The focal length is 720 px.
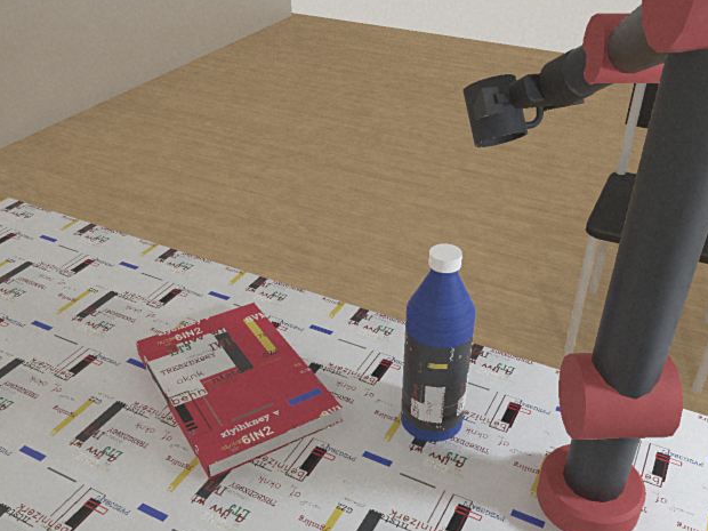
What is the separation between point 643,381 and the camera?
568mm

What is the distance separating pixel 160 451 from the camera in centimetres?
74.6

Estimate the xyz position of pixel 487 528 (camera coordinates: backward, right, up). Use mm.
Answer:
(-665, 124, -246)

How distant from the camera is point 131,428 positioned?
2.538ft

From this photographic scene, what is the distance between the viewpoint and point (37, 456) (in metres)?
0.742

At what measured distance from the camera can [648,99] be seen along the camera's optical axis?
84.70 inches

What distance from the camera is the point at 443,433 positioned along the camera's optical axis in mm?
752

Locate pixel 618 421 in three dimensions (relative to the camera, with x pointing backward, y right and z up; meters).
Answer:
(-0.580, 0.215, -0.127)

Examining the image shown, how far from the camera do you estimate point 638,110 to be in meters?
2.170

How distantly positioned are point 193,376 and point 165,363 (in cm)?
4.3

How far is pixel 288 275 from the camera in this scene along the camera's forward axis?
263.1 cm

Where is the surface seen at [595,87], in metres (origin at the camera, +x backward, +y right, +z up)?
(-0.846, 0.280, 0.206)

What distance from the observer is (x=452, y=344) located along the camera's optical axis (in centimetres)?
68.6
